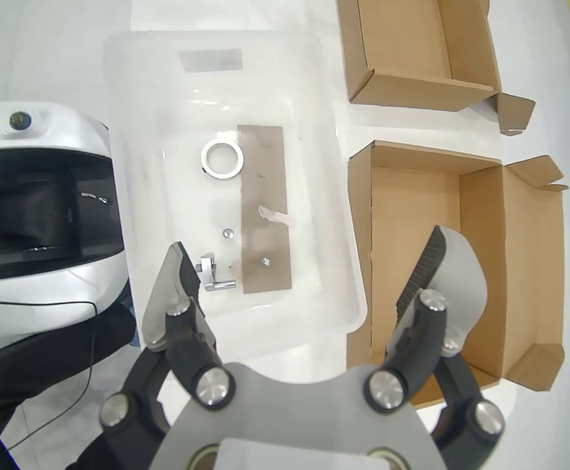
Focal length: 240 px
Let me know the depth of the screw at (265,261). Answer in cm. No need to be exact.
30 centimetres.

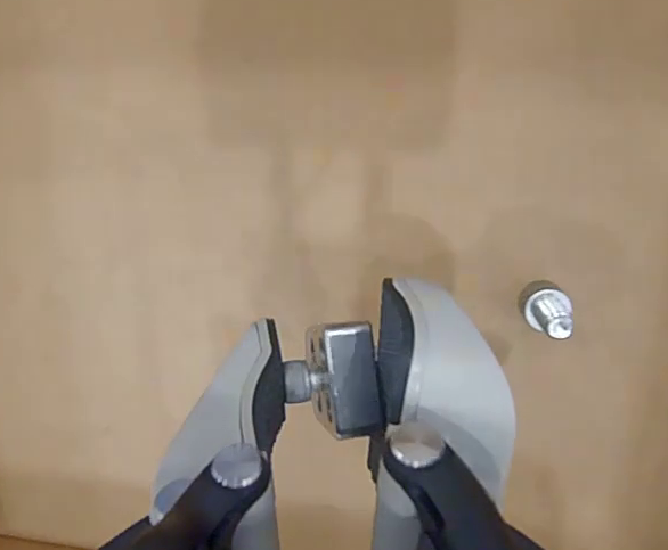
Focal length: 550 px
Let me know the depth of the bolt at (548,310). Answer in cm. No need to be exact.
15 centimetres.

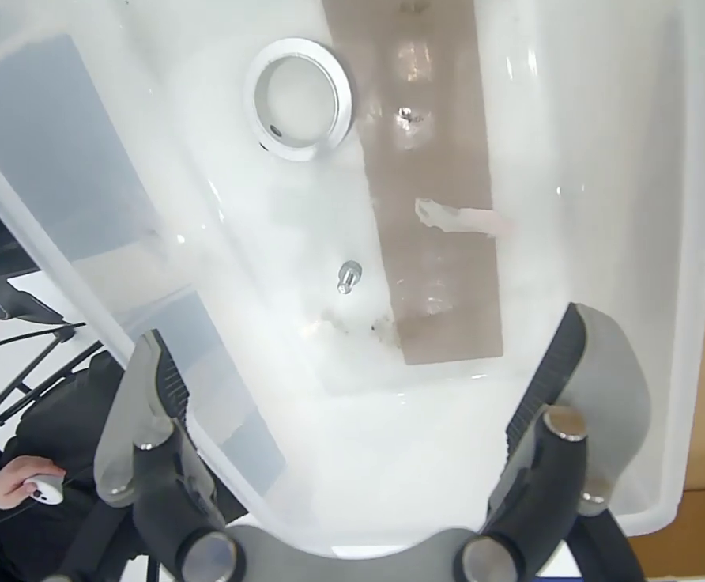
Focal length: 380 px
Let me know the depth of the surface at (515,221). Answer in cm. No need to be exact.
19 centimetres.

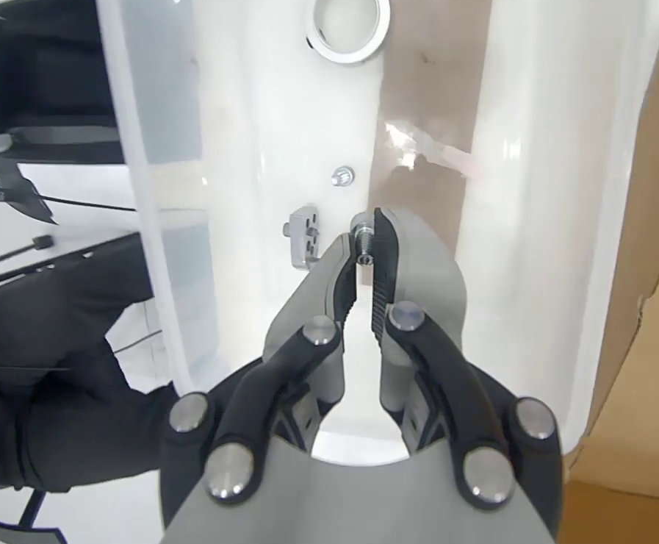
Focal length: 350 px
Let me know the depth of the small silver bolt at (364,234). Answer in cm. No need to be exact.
13 centimetres.

